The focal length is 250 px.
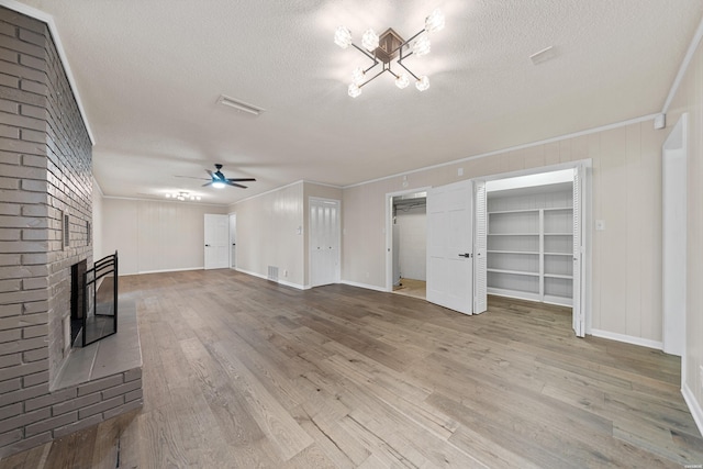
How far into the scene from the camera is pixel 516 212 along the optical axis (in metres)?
4.98

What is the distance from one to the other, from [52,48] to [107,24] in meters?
0.45

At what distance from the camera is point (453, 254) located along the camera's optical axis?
4.27 meters

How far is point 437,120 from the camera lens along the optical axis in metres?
2.88

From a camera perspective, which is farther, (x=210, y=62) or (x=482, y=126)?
(x=482, y=126)

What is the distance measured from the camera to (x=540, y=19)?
1537 millimetres

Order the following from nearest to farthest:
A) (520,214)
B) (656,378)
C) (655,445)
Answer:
(655,445) < (656,378) < (520,214)

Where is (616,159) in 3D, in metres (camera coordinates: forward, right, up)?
(2.99, 3.11, 0.88)

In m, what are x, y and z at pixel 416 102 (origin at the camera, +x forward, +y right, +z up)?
(2.51, 0.64, 1.30)

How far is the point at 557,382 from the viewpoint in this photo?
2.12 metres

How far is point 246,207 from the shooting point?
8352 millimetres

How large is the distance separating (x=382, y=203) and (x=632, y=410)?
457 cm

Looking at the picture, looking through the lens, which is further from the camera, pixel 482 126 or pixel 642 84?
pixel 482 126

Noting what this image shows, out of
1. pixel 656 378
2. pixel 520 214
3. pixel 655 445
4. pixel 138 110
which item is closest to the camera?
pixel 655 445

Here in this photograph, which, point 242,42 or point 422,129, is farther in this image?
point 422,129

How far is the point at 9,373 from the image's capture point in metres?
1.43

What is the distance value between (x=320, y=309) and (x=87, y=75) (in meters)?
3.70

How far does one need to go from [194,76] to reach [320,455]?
2.84 m

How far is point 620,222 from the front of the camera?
2961 millimetres

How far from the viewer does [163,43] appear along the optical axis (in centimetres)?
173

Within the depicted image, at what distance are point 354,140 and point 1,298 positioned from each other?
3299mm

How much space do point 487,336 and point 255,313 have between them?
328cm

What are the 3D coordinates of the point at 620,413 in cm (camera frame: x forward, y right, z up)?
(175, 185, -123)
